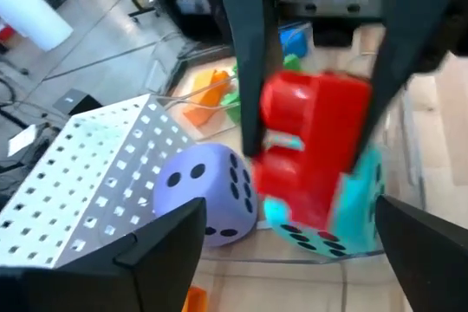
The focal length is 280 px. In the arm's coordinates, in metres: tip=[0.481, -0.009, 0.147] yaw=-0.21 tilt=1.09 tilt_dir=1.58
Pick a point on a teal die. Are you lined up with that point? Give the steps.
Teal die: pixel (347, 238)
Where the gripper would land if it went straight down: (299, 217)
Gap right in the image ≈ 0.009 m
Gap up in the image ≈ 0.024 m (measured parallel to the ground, though from here the point appears below the landing spot)
Image right, in the arm's axes = (cos(yaw), sin(yaw)) = (cos(-0.21), sin(-0.21)) = (0.978, -0.208)
Image up, in the arm's axes = (-sin(yaw), cos(yaw)) = (0.208, 0.978)
Move = gap right · image right + gap up · image up = 0.009 · (0.978, -0.208) + 0.024 · (0.208, 0.978) = (0.014, 0.022) m
Target = tip + move = (0.481, -0.009) + (0.014, 0.022) = (0.495, 0.013) m
Distance to move = √(0.014² + 0.022²) = 0.026 m
Lined up (within 0.02 m)? 0.026 ≥ 0.02, so no
